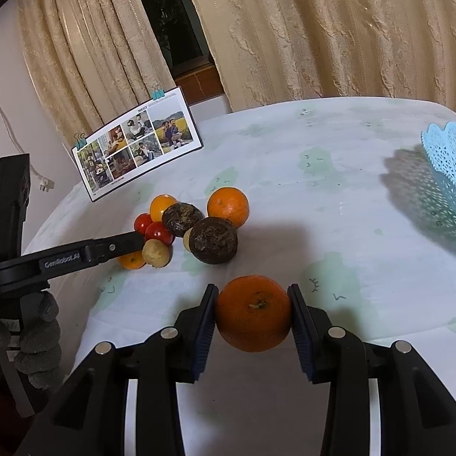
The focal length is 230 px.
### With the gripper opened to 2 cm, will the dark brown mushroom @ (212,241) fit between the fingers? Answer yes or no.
no

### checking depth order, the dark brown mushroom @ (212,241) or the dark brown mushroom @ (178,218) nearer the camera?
the dark brown mushroom @ (212,241)

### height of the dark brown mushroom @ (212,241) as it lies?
3.0 cm

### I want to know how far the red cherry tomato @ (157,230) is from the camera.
21.4 cm

